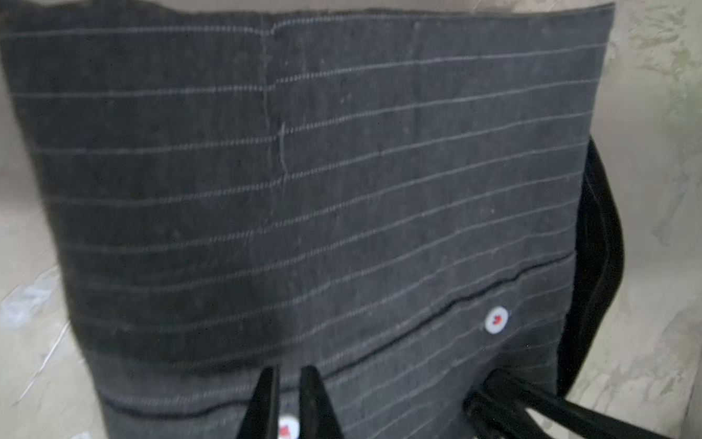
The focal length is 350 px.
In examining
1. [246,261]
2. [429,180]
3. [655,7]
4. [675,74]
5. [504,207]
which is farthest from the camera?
[675,74]

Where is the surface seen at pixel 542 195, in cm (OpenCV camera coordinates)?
(8.7, -1.2, 18.2)

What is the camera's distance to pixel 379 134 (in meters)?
0.128

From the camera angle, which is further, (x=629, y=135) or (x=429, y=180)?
(x=629, y=135)

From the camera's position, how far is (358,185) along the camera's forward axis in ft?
0.414

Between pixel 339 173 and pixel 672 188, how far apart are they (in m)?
0.318

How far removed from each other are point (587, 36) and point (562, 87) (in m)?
0.034

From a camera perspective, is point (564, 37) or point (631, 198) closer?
point (564, 37)

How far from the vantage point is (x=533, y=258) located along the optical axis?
188 mm

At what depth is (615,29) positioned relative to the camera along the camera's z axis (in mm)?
241

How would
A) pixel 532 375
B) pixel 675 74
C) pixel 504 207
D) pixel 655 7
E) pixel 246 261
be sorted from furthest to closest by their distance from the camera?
pixel 675 74, pixel 655 7, pixel 532 375, pixel 504 207, pixel 246 261

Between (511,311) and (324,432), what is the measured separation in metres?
0.137

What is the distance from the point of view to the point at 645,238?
32.0cm

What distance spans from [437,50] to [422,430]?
15.4cm

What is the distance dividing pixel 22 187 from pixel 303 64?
0.365ft

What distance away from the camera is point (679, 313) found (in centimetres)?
37.9

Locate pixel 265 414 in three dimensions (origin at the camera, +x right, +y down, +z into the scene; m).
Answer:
(-0.019, 0.039, 0.078)

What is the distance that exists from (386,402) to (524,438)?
62 millimetres

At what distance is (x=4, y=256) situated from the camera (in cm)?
11.3

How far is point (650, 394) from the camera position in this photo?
39.4cm

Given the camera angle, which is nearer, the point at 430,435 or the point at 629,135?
the point at 430,435

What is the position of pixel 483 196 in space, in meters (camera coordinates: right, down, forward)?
(0.054, -0.010, 0.161)

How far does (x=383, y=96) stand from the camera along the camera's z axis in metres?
0.129
